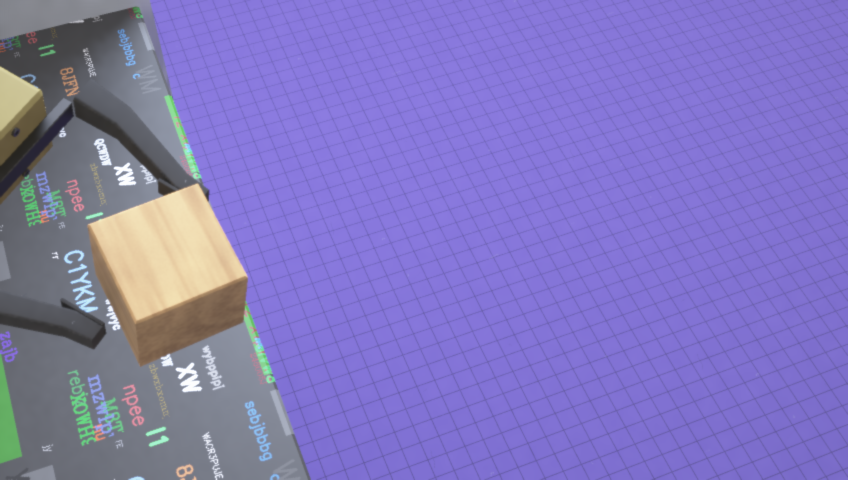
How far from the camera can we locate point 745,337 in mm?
1513

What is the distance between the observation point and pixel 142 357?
548 millimetres

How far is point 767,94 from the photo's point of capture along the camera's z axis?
177.8 centimetres

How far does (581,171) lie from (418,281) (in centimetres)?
31.8

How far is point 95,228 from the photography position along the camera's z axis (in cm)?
52.7

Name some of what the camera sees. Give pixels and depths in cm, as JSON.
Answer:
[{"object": "cube", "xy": [168, 273], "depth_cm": 52.3}]

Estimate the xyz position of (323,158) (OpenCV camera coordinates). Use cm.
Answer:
(-15.2, -12.4, 168.4)

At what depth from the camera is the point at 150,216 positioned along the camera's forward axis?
53.5 centimetres

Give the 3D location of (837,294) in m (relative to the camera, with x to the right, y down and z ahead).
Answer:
(0.579, 0.076, 1.557)

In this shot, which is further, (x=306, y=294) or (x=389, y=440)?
(x=306, y=294)

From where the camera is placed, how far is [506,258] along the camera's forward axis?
158.2 centimetres

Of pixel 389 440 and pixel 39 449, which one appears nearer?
pixel 39 449

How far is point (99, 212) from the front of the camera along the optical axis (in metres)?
0.81

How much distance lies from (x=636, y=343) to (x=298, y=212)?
1.700 ft

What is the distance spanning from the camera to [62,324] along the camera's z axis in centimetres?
52.5

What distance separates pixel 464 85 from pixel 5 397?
3.806 feet

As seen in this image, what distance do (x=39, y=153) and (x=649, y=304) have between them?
110.1cm

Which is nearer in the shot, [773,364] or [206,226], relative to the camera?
[206,226]
